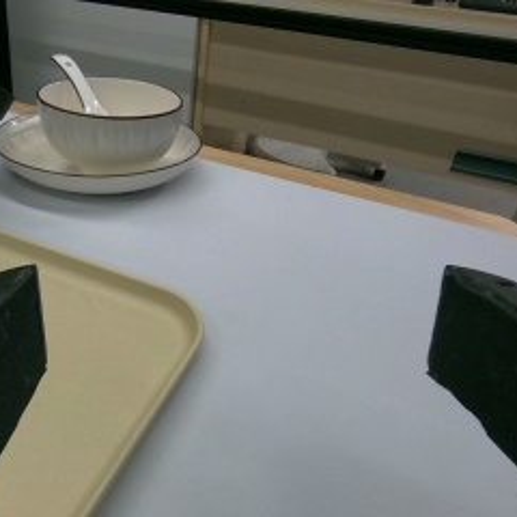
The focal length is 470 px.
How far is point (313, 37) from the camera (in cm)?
126.2
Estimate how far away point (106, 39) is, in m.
1.533
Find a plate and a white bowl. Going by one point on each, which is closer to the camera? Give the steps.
Plate: pixel (35, 154), depth ≈ 41.2 cm
White bowl: pixel (123, 138), depth ≈ 34.2 cm
Comparison: 34.2 < 41.2
Closer: white bowl
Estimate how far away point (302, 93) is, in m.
1.362
